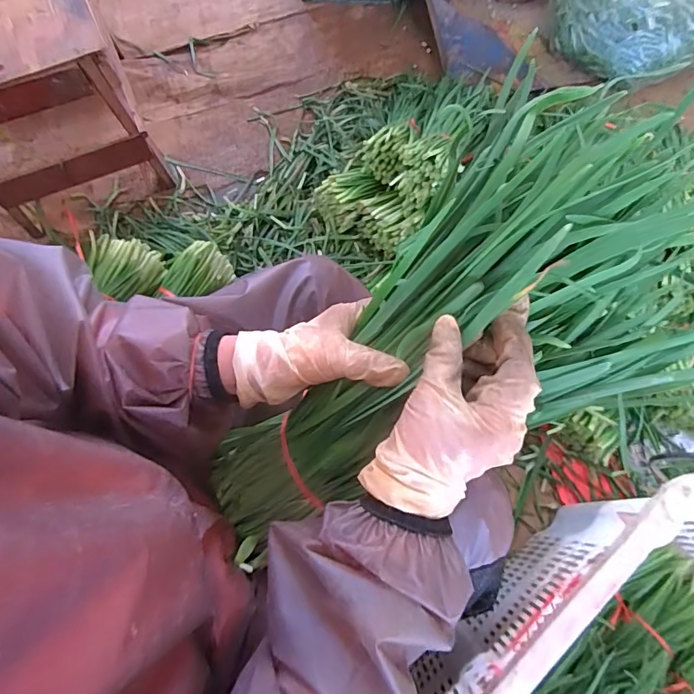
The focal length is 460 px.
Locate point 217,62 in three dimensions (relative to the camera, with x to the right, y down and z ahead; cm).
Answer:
(-31.2, -68.9, 103.2)

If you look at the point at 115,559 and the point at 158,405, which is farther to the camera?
the point at 158,405

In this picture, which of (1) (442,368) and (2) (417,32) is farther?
(2) (417,32)

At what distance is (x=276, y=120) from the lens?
0.994 metres

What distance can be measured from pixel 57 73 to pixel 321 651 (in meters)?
0.785

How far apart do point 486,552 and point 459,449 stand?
0.253m

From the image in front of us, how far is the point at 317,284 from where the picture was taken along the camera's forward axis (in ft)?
1.584

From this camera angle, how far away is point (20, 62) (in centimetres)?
61.6

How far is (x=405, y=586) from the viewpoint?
0.257m

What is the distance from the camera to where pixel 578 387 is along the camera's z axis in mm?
326

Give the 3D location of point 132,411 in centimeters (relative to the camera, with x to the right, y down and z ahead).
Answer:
(-14.8, 4.2, 32.2)

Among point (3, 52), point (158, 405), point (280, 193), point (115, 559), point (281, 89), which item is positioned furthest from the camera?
point (281, 89)

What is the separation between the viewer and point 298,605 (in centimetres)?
28.2

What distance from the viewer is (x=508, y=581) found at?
0.675 meters

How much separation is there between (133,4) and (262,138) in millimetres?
509

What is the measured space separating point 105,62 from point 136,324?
54.8 cm

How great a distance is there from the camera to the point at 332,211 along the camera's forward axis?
846 mm

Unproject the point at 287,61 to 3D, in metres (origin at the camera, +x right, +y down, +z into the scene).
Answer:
(-0.144, -0.696, 1.040)

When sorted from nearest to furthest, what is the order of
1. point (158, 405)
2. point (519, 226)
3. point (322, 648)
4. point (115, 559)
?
point (115, 559) → point (322, 648) → point (519, 226) → point (158, 405)

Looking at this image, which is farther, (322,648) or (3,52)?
(3,52)

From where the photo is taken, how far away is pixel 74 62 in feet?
2.052

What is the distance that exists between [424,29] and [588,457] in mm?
1040

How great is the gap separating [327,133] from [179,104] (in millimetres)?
351
